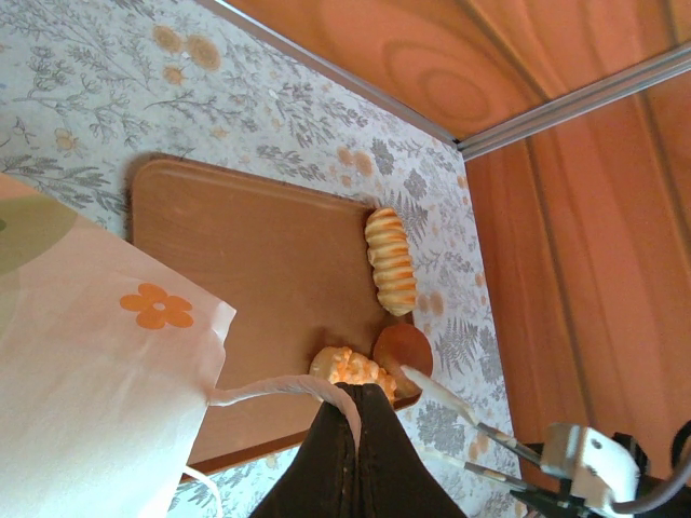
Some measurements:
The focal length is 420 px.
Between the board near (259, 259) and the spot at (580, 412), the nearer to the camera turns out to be the board near (259, 259).
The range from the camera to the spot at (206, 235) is 0.395 metres.
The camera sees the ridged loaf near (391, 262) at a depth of 0.550 metres.
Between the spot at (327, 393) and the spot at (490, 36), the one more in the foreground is the spot at (327, 393).
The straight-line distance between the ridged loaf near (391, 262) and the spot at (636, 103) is 0.572 metres.
